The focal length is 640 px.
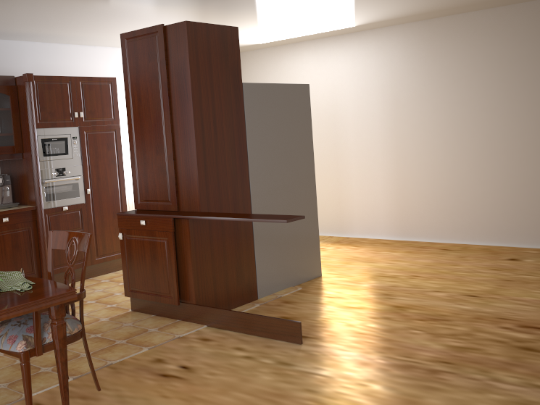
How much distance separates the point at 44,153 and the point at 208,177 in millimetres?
2127

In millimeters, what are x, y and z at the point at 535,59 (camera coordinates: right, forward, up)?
(2616, 6271, 1416)

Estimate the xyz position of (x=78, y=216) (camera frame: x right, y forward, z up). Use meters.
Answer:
(-1.89, 6.34, -0.14)

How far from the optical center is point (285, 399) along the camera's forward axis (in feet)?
10.8

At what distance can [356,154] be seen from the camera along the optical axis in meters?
7.69

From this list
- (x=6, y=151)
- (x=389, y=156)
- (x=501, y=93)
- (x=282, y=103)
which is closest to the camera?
(x=282, y=103)

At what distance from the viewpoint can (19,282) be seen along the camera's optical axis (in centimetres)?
282

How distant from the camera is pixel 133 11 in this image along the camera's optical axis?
534 cm

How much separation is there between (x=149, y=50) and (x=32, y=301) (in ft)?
9.01

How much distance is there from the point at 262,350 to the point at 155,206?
5.06ft

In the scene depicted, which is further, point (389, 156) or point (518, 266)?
point (389, 156)

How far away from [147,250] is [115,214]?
1.98 m

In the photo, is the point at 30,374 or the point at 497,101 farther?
the point at 497,101

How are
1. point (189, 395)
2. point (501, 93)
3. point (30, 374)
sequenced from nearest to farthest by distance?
point (30, 374) → point (189, 395) → point (501, 93)

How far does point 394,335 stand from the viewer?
13.6 ft

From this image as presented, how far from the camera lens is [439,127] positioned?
275 inches

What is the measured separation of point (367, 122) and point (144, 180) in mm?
3394

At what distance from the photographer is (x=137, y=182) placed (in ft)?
16.7

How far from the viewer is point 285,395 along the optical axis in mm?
3345

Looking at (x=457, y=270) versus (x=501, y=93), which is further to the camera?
(x=501, y=93)

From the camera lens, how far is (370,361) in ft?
12.3

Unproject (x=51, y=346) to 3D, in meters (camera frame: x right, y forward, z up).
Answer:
(-0.95, 2.81, -0.63)

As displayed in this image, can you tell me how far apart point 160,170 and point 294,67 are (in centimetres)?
371
